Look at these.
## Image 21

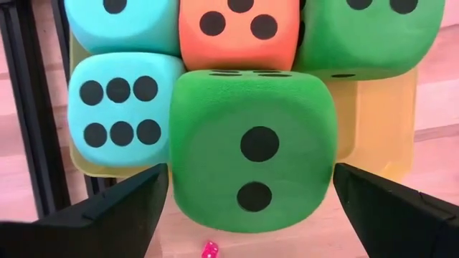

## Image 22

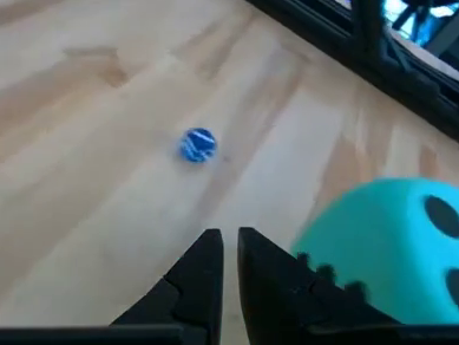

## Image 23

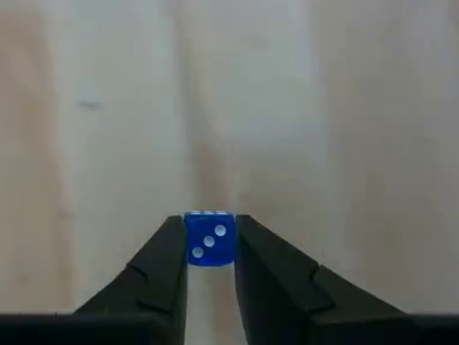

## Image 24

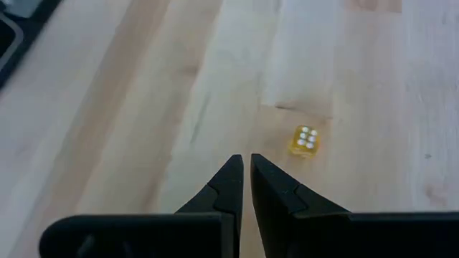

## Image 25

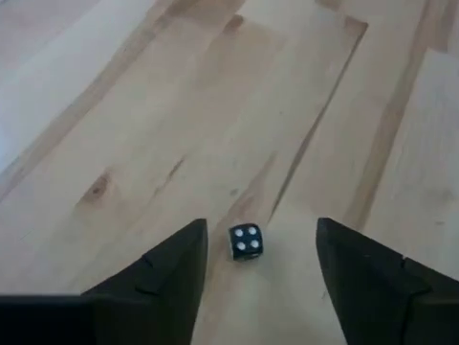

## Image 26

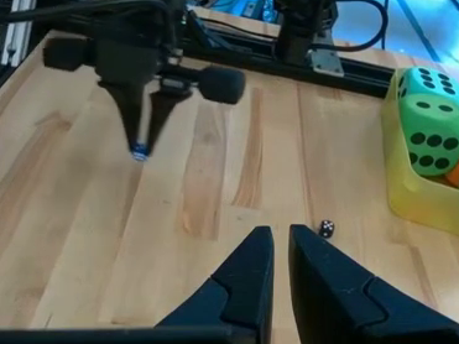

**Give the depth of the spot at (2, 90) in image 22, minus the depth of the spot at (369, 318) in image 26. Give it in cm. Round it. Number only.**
13

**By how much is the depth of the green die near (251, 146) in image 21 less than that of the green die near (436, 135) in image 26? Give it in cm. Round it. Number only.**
36

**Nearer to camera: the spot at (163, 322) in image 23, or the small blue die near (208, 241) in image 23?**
spot at (163, 322) in image 23

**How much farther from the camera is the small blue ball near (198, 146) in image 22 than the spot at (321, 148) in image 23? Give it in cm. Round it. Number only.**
8

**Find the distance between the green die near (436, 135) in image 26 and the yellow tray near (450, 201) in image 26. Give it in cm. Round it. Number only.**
8

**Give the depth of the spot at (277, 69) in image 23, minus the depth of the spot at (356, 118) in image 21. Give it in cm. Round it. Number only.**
-10

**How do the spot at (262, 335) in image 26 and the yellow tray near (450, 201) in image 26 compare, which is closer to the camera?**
spot at (262, 335) in image 26

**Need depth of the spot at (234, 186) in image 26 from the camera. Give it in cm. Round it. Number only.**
44

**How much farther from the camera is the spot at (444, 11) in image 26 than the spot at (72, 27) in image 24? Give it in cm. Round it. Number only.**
380

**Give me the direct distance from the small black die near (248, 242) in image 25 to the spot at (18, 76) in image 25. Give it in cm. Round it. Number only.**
17

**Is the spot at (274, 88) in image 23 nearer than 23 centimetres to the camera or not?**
yes

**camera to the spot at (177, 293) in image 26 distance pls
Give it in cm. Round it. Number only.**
34

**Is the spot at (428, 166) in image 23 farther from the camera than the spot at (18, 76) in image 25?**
no

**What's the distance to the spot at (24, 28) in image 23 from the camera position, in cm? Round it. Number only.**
13

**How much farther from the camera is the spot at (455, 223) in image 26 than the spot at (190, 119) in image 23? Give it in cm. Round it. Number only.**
32

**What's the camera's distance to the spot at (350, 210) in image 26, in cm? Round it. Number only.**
45

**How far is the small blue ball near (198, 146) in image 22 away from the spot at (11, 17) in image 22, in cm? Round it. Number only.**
14

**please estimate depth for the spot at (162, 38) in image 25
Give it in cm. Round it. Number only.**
21

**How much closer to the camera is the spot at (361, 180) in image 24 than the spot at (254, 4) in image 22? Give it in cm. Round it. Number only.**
25

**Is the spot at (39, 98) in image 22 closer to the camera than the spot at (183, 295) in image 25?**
no

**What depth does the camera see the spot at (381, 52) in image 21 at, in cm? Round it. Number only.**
13

